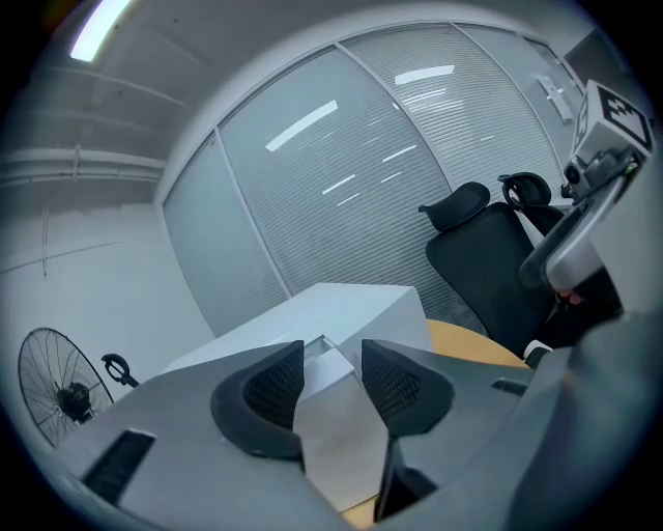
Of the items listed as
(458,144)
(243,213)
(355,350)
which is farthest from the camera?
(243,213)

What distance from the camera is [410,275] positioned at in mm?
761

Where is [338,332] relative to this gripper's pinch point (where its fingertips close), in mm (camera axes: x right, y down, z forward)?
(-3, 3, 13)

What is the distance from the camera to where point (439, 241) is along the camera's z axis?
1.586 feet

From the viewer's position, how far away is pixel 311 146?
74.2 centimetres

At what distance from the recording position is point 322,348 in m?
0.129

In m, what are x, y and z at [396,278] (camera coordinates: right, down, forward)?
(0.335, 0.077, 0.782)

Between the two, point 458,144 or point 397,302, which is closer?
point 397,302

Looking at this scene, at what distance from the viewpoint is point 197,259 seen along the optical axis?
3.585 feet

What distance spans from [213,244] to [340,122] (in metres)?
1.166

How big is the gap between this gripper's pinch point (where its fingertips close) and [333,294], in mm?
133

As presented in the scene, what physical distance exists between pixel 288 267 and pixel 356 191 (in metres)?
0.572

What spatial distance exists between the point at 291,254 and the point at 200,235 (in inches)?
33.59

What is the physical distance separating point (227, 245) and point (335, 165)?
2.884 feet

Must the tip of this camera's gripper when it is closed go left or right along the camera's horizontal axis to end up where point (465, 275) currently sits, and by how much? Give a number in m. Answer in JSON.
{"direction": "right", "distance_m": 0.423}

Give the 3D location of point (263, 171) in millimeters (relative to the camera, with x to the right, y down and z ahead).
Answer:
(-417, -562, 830)

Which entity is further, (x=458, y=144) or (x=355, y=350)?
(x=458, y=144)

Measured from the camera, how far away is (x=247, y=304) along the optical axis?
1.040 meters

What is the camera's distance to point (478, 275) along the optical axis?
40.0cm

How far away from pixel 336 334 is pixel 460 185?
90.9 cm

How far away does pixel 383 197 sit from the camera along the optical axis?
28.40 inches

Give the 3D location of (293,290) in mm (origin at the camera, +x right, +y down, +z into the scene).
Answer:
(-236, 167, 940)

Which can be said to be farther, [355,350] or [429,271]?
[429,271]

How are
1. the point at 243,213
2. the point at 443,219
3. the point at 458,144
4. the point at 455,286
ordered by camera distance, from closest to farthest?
the point at 455,286, the point at 443,219, the point at 458,144, the point at 243,213

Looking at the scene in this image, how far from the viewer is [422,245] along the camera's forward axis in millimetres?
716

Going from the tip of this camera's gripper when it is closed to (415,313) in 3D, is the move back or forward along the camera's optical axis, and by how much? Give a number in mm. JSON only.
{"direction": "forward", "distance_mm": 27}

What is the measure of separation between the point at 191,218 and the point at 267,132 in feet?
3.081
